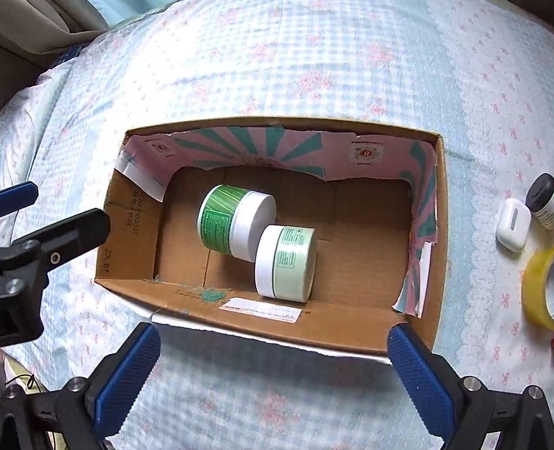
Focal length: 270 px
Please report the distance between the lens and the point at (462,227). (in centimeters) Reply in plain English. From the lens, the point at (462,227) is about 24.0 centimeters away.
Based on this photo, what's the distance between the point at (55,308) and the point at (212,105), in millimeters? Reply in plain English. The straight-line distance between the point at (55,308) and the point at (212,105) is 474 millimeters.
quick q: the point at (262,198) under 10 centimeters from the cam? No
